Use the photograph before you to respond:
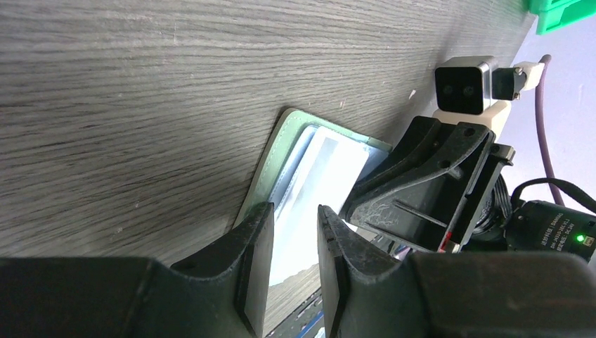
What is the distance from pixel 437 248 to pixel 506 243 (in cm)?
11.1

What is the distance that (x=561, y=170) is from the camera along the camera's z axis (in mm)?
605

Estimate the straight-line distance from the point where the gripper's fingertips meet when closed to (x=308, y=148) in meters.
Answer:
0.030

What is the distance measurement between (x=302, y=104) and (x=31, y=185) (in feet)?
0.326

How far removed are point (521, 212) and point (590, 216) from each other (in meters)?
0.042

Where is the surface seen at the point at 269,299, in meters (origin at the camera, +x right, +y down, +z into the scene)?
(-0.020, 0.091, 0.215)

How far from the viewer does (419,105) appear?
0.270m

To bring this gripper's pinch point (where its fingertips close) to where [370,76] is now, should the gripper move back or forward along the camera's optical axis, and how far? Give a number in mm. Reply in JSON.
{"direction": "forward", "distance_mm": 25}

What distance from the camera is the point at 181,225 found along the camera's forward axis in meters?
0.115

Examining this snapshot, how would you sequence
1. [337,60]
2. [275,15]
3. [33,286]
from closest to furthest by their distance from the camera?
[33,286]
[275,15]
[337,60]

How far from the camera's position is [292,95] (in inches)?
5.11

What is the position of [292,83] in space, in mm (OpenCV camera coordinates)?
(-2, -36, 126)

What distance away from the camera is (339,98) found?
0.527 feet

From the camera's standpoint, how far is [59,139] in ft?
0.234

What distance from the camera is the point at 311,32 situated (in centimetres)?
12.0

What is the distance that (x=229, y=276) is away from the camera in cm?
6.1

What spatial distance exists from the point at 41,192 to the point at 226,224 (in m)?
0.073

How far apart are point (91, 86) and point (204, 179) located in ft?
0.164

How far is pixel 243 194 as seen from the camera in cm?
13.6

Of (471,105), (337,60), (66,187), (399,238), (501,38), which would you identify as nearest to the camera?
(66,187)

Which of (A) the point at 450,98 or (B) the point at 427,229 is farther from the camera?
(A) the point at 450,98

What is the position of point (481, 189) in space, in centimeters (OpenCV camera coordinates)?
(13.5, 1.3, 22.2)

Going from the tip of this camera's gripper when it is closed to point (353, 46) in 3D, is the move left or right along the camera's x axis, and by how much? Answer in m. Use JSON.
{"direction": "right", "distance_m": 0.029}

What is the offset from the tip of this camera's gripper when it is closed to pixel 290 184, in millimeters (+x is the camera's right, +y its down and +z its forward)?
(-1, -11, 1)

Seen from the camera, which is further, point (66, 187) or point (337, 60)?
point (337, 60)

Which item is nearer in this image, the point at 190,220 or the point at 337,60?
the point at 190,220

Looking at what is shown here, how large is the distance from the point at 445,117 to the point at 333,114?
0.482 feet
